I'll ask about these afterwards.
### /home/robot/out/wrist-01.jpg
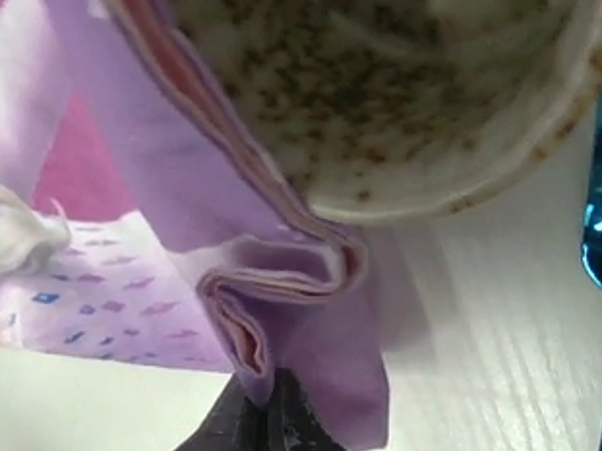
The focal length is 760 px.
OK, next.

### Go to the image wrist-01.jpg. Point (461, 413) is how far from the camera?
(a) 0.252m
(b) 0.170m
(b)

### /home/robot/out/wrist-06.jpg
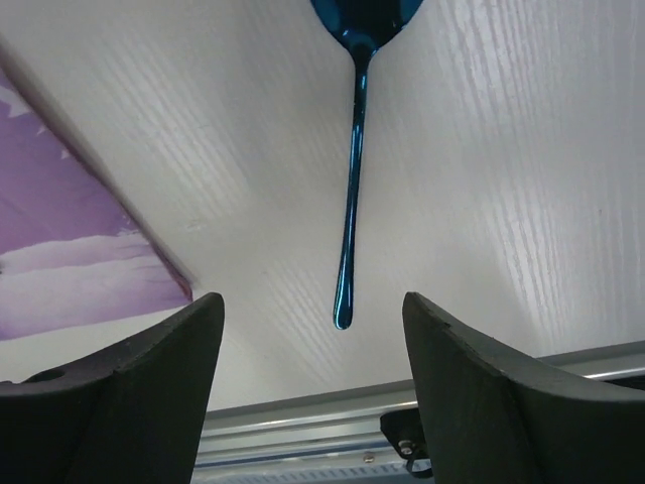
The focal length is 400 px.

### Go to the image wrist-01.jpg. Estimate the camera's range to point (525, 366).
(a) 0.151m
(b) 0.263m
(a)

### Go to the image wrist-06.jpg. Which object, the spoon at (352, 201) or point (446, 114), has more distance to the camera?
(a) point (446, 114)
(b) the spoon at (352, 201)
(b)

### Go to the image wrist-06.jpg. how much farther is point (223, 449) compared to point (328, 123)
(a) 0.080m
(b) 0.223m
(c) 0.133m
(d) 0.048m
(b)

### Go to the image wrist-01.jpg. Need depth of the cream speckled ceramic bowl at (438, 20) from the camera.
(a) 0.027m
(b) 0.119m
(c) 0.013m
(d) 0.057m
(b)

